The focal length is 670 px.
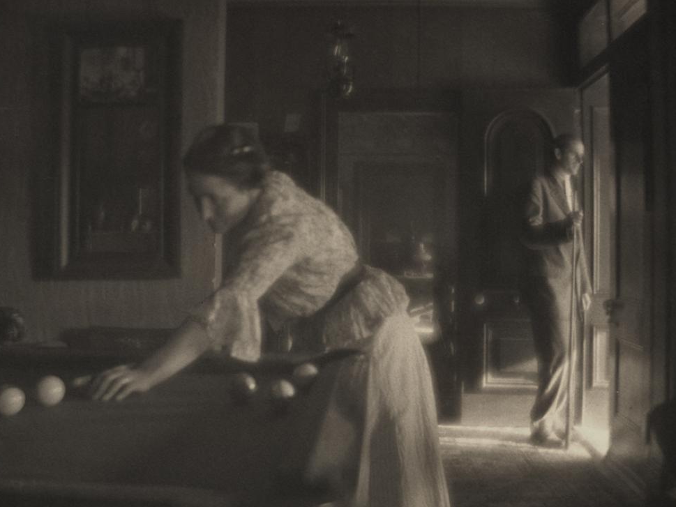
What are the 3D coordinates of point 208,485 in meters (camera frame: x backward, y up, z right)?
(-0.84, -0.30, -0.16)

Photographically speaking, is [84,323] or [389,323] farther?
[84,323]

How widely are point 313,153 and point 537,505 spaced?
73.0 inches

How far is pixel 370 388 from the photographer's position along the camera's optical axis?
134cm

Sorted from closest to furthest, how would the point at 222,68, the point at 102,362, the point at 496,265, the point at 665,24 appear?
the point at 102,362
the point at 665,24
the point at 222,68
the point at 496,265

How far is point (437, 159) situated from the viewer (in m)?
3.87

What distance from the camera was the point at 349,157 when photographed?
12.2 feet

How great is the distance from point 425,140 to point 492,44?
912 millimetres

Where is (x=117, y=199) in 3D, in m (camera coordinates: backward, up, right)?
(-2.35, 0.19, -0.78)

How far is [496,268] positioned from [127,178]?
90.0 inches

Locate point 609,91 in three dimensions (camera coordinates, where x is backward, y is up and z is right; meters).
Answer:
(-2.97, 0.71, 1.19)

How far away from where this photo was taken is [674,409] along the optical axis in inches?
62.5

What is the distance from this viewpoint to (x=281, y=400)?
1263mm

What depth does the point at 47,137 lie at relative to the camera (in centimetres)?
238

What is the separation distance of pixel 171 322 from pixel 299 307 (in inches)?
33.6

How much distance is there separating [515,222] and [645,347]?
4.88ft

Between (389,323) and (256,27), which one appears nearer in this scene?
(389,323)

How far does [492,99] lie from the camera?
3.83 metres

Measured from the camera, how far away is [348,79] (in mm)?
3091

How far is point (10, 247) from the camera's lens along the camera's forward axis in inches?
93.5

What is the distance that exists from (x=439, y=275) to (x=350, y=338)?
1.83 meters

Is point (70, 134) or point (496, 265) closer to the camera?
point (70, 134)

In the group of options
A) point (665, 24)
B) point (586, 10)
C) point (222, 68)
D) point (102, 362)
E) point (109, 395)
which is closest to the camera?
point (109, 395)
